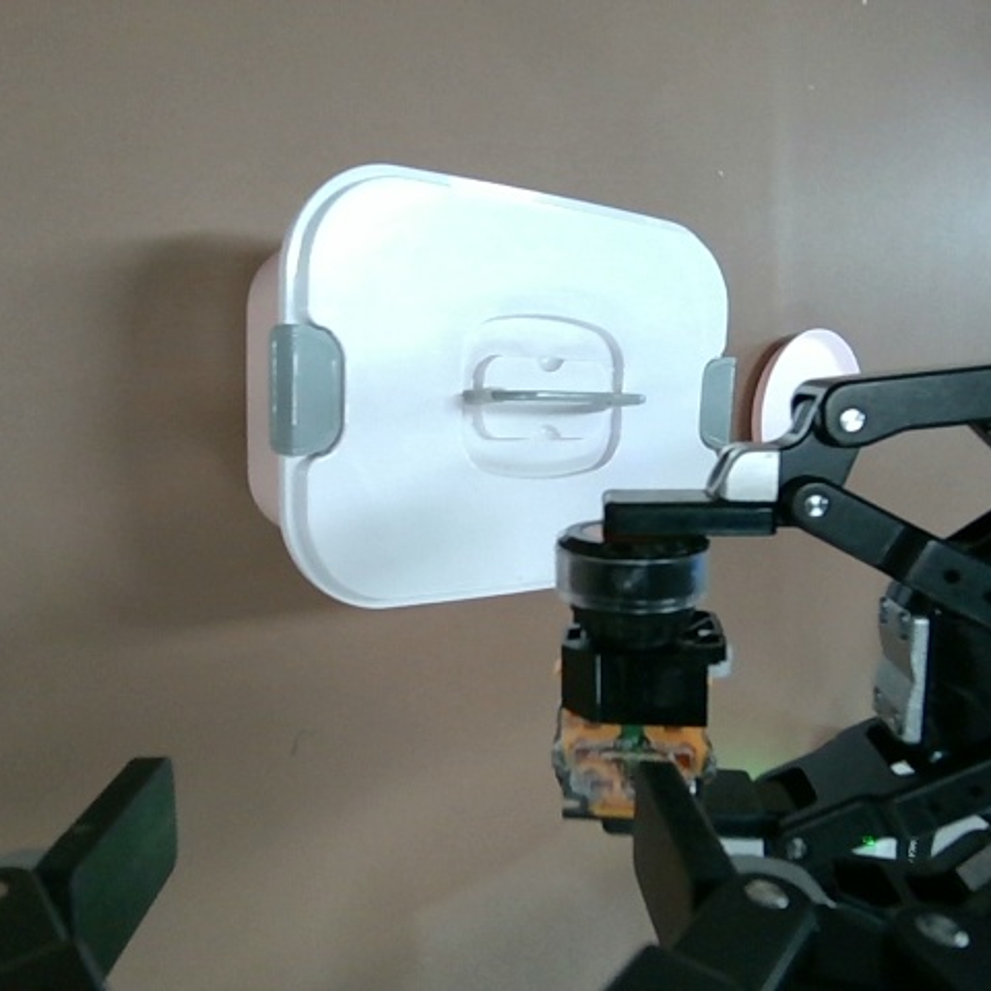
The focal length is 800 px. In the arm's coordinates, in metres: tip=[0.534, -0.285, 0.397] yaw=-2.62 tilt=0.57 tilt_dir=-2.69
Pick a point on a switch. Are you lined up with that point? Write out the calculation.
Switch: pixel (636, 659)
Where the gripper would land: (97, 542)
Error right in the image ~ 0.032 m
Error up in the image ~ 0.035 m (as if seen from straight overhead; perspective puts the point's pixel below the landing spot)
Image right, in the arm's axes = (cos(yaw), sin(yaw)) = (cos(-2.62), sin(-2.62)) = (-0.867, -0.498)
Image up, in the arm's axes = (-sin(yaw), cos(yaw)) = (0.498, -0.867)
Move = error right * image right + error up * image up = 0.032 * (-0.867, -0.498) + 0.035 * (0.498, -0.867) = (-0.010, -0.046) m
Target = tip + move = (0.534, -0.285) + (-0.010, -0.046) = (0.524, -0.331) m
Length of the move = sqrt((-0.010)**2 + (-0.046)**2) = 0.047 m
Lined up (within 0.02 m)? 0.047 >= 0.02, so no
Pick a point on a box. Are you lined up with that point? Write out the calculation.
Box: pixel (409, 374)
Where the gripper would land: (97, 542)
Error right in the image ~ 0.142 m
Error up in the image ~ 0.097 m
Image right, in the arm's axes = (cos(yaw), sin(yaw)) = (cos(-2.62), sin(-2.62)) = (-0.867, -0.498)
Image up, in the arm's axes = (-sin(yaw), cos(yaw)) = (0.498, -0.867)
Move = error right * image right + error up * image up = 0.142 * (-0.867, -0.498) + 0.097 * (0.498, -0.867) = (-0.075, -0.155) m
Target = tip + move = (0.534, -0.285) + (-0.075, -0.155) = (0.459, -0.440) m
Length of the move = sqrt((-0.075)**2 + (-0.155)**2) = 0.172 m
Lined up (within 0.02 m)? 0.172 >= 0.02, so no
